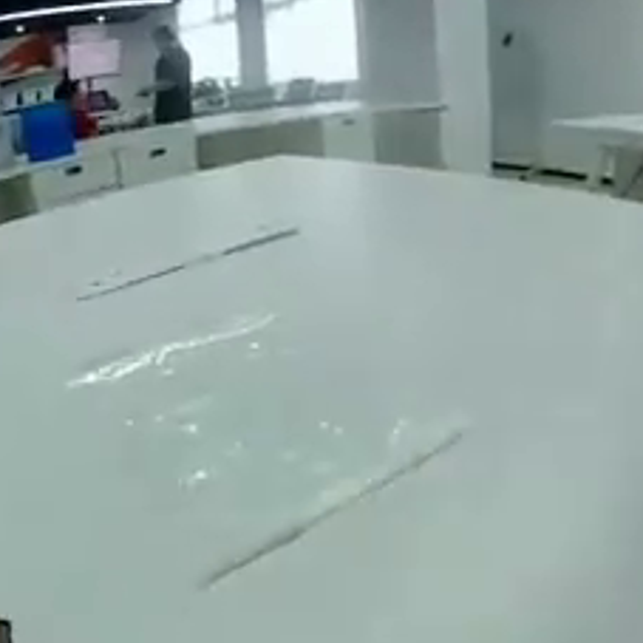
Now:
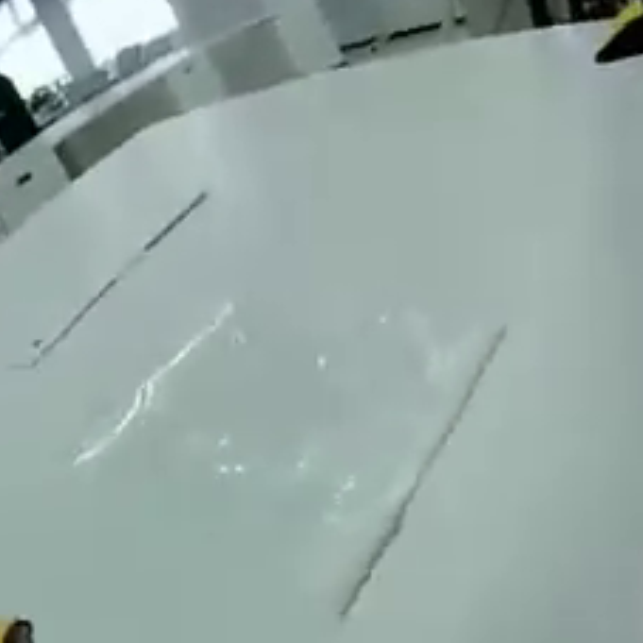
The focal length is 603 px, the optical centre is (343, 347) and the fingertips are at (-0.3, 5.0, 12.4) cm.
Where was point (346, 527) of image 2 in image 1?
[250, 522]
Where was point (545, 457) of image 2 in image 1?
[444, 538]
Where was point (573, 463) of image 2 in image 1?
[466, 552]
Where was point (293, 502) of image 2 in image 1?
[218, 488]
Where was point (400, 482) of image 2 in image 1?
[315, 506]
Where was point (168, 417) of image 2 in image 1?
[163, 383]
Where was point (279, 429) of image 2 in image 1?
[245, 426]
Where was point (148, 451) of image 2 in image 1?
[129, 405]
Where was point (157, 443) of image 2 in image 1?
[141, 402]
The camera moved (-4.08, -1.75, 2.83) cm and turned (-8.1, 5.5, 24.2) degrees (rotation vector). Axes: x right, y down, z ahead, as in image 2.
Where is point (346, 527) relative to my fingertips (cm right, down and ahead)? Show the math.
Match in image 1: (250, 522)
Lens distortion: small
With the camera's turn undone = (250, 522) rotated by (8.1, -5.5, -24.2) degrees = (257, 471)
Disparity in x = 257 − 346 = -89 px
Pixels from centre = 257 − 343 = -86 px
Depth = (focal length × move right − pixels from centre × move ahead) / disparity = (603 × (-4.08) − (-86) × 2.83) / (-89) = (-2460.24 − (-243.38)) / (-89) = -2216.86 / (-89) = 24.9 cm
Right of the camera ≈ 0.2 cm
Down from the camera ≈ 7.7 cm
From the fingertips = (right, down, depth) − fingertips = (0.2, 7.7, 24.9) − (-0.3, 5.0, 12.4) = (0.5, 2.7, 12.5) cm
Between the fingers? no
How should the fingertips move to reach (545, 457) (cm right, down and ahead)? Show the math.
Match in image 1: (444, 538)
Lens distortion: small
With the camera's turn undone = (444, 538) rotated by (8.1, -5.5, -24.2) degrees = (434, 405)
Disparity in x = 434 − 545 = -111 px
Pixels from centre = 434 − 343 = 91 px
Depth = (focal length × move right − pixels from centre × move ahead) / disparity = (603 × (-4.08) − 91 × 2.83) / (-111) = (-2460.24 − 257.53) / (-111) = -2717.77 / (-111) = 24.5 cm
Right of the camera ≈ 8.7 cm
Down from the camera ≈ 4.7 cm
From the fingertips = (right, down, depth) − fingertips = (8.7, 4.7, 24.5) − (-0.3, 5.0, 12.4) = (9.0, -0.3, 12.1) cm
Between the fingers? no
